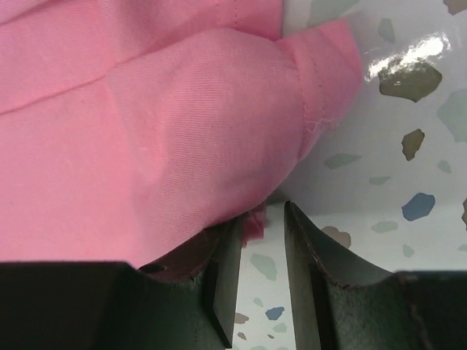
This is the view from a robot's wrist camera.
Operator: Report fingertip-to-pinched pink cloth seen at [158, 107] range. Report lengths in cm.
Robot: 6.4 cm
